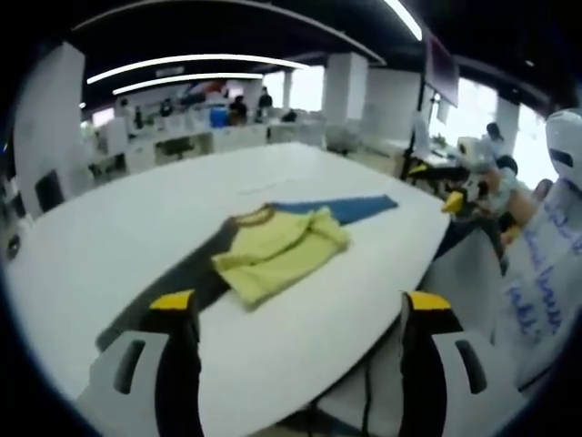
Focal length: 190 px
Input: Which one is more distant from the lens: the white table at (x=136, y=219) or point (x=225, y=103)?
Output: Point (x=225, y=103)
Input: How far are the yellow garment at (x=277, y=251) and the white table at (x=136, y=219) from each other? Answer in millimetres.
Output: Roughly 469 millimetres
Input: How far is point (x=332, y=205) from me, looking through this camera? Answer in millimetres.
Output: Roughly 616 millimetres
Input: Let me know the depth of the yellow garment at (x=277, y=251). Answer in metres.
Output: Roughly 0.408 metres
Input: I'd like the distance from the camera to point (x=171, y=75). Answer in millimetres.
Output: Roughly 3828 millimetres
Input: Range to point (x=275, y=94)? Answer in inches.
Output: Roughly 211.8 inches
